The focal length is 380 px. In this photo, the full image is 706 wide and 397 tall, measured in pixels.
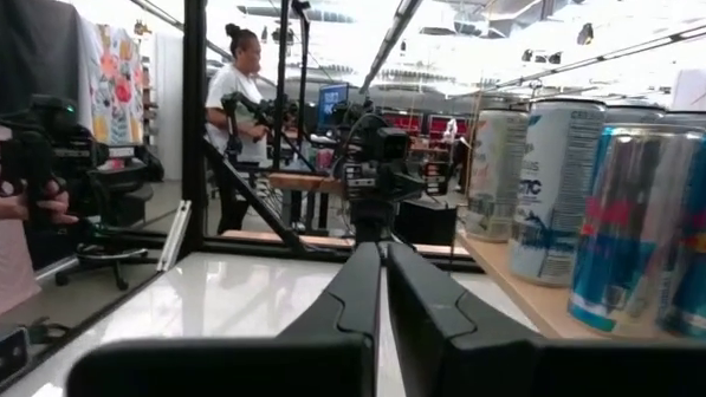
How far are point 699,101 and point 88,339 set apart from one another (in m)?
5.778

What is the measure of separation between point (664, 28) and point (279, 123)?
4.857 metres

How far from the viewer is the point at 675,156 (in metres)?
0.234

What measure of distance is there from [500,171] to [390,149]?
0.815 ft

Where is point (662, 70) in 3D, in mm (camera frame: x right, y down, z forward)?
(3685, -1525, 4606)

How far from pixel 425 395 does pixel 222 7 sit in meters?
5.222

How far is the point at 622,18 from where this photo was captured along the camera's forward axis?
4571 mm

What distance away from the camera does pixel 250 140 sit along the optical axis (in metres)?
2.363

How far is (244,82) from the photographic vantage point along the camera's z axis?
7.232ft

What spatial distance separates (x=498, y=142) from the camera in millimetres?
443

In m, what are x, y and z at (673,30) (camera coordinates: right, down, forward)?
(3.693, -1.941, 4.473)

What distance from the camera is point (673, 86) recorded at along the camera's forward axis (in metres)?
4.495

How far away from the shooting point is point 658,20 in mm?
4489

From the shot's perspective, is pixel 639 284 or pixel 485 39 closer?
pixel 639 284

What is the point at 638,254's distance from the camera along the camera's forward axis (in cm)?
24.2

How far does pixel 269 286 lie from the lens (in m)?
0.638

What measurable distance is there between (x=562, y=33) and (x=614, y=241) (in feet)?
17.902

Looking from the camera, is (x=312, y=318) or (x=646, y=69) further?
(x=646, y=69)

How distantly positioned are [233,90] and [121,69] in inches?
57.41

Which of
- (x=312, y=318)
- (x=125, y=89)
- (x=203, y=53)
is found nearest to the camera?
(x=312, y=318)

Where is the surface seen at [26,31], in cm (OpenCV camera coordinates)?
(-181.2, -92.8, 206.0)

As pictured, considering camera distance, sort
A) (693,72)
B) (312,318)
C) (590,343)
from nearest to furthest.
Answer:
(590,343), (312,318), (693,72)

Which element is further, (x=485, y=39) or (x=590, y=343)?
(x=485, y=39)
